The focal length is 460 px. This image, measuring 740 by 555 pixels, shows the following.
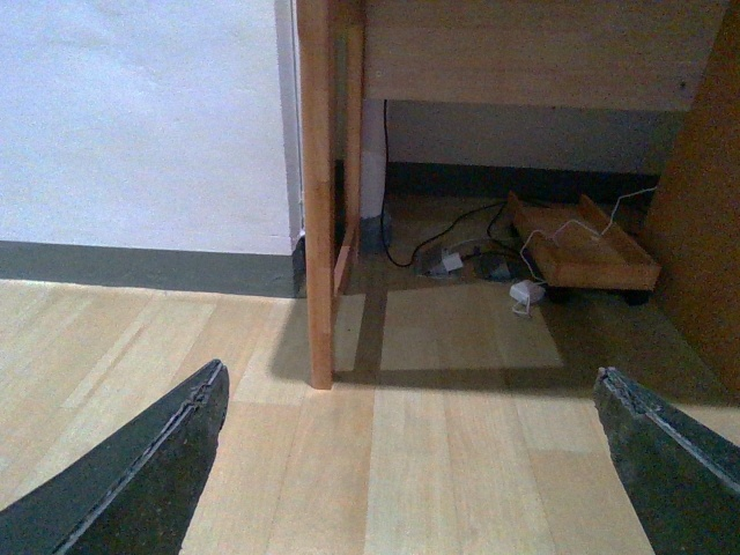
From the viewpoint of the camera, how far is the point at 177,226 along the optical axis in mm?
1201

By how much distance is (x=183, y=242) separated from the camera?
4.019 ft

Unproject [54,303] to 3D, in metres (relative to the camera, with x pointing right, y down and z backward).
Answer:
(-0.701, 0.043, -1.019)

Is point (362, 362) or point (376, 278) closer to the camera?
point (362, 362)

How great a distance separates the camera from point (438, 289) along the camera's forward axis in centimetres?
108.2

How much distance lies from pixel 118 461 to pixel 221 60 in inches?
41.57

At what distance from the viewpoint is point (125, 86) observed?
1.006 meters

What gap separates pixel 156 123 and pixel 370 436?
848 millimetres

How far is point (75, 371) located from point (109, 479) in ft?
3.065

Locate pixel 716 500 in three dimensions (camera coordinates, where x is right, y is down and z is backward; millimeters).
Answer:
(53, 33, -70)

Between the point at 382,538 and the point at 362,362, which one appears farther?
the point at 362,362

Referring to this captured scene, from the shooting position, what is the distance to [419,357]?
34.82 inches

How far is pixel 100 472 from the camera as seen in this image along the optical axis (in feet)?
0.218

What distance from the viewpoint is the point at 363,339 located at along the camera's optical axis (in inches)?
36.28

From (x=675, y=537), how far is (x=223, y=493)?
0.660m

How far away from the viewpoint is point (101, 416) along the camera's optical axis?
749 millimetres

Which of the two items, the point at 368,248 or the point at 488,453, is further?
the point at 368,248
